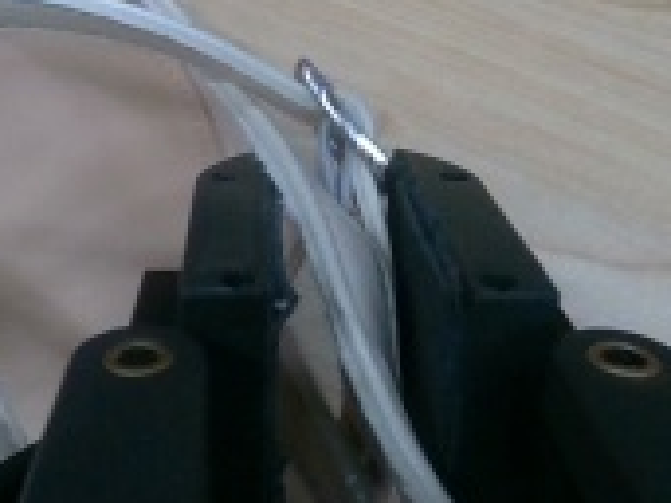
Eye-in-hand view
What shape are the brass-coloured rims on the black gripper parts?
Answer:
They are round, like small rings.
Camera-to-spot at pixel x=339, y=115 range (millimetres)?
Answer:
130
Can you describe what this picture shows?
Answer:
A black two-jaw gripper is positioned around pale, cord-like strips with a shiny silver metal piece, above a light wood-look surface.
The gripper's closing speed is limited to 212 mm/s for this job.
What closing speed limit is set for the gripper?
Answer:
212 mm/s
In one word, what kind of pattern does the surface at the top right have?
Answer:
Woodgrain
